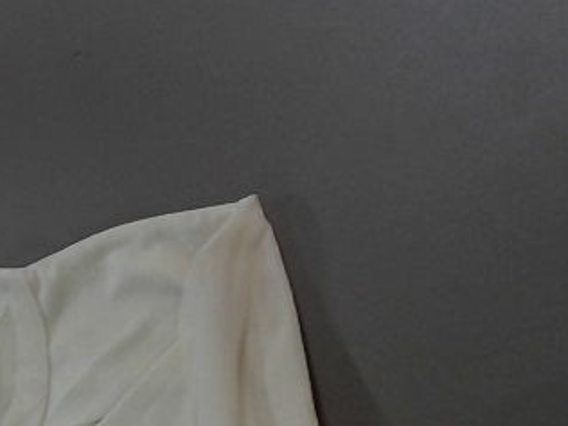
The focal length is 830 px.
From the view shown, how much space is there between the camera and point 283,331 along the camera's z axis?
330mm

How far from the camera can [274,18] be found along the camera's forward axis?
14.71 inches

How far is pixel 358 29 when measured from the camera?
0.358m

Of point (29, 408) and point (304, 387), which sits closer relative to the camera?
point (304, 387)

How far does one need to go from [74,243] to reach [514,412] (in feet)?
0.691

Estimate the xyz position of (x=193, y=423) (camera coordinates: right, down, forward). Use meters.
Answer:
(-0.038, 0.089, 0.345)

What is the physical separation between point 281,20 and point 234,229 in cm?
9.6

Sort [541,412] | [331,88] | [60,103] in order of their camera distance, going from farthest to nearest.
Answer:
[60,103], [331,88], [541,412]

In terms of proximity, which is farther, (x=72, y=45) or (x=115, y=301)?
(x=72, y=45)

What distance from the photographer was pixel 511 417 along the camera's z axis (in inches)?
11.98

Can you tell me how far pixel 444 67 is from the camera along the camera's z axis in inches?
13.42

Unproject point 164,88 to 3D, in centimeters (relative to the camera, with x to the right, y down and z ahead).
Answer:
(-5.5, -5.7, 38.8)

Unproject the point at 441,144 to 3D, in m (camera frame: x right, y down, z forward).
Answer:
(0.062, -0.027, 0.335)

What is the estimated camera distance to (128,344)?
1.201 ft

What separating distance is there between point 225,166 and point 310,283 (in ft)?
0.218

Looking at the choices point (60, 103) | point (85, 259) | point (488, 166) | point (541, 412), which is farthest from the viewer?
point (60, 103)

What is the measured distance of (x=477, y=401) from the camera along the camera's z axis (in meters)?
0.310

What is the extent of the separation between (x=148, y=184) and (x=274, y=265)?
3.14 inches

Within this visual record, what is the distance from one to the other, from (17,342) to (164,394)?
3.36 inches

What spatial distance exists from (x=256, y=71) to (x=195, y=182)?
0.183 ft

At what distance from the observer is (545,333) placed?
30.6 cm

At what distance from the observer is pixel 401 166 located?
339mm

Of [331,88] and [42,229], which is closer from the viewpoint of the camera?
[331,88]
